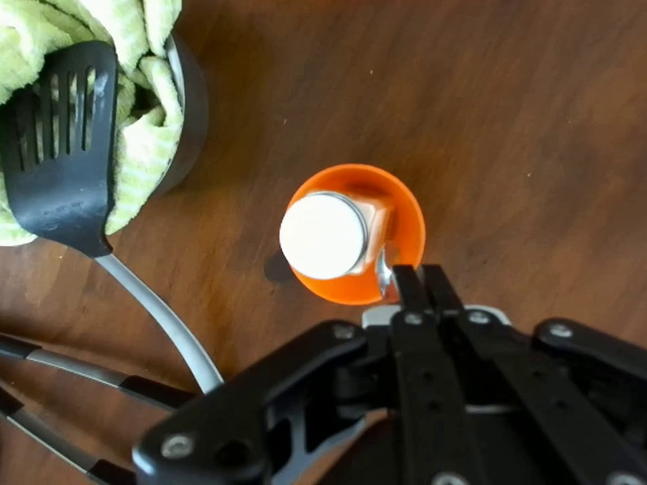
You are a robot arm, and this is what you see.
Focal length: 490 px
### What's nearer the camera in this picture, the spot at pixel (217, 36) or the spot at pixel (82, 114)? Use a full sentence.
For the spot at pixel (217, 36) versus the spot at pixel (82, 114), closer to the camera is the spot at pixel (82, 114).

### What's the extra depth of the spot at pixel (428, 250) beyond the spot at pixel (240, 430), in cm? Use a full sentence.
In this image, the spot at pixel (428, 250) is behind the spot at pixel (240, 430) by roughly 26.0 cm.

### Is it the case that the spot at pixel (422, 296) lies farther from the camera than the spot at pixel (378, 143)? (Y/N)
N

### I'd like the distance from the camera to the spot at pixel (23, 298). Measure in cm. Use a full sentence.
The spot at pixel (23, 298) lies at roughly 39.5 cm from the camera.

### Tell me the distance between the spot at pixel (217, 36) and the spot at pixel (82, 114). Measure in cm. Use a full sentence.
In the real scene, the spot at pixel (217, 36) and the spot at pixel (82, 114) are separated by 11.8 cm, point to point.

